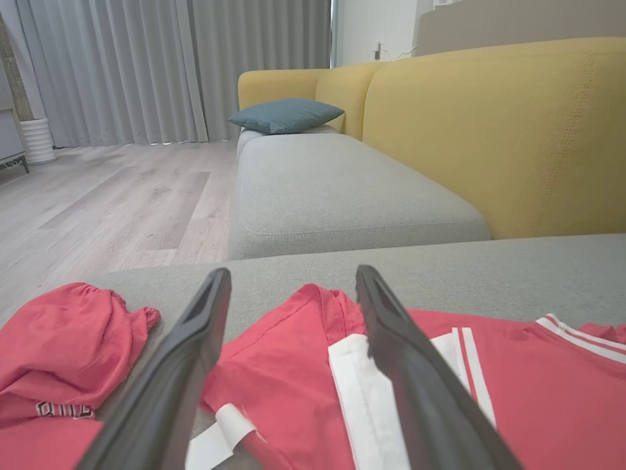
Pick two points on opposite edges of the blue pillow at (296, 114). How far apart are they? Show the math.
Real size ≈ 62.4 cm
Edges: (232, 123), (340, 109)
Size in the image = √((340 - 232)² + (123 - 109)²) = 109 px
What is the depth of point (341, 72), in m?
1.987
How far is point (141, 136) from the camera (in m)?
3.516
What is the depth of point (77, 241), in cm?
136.7
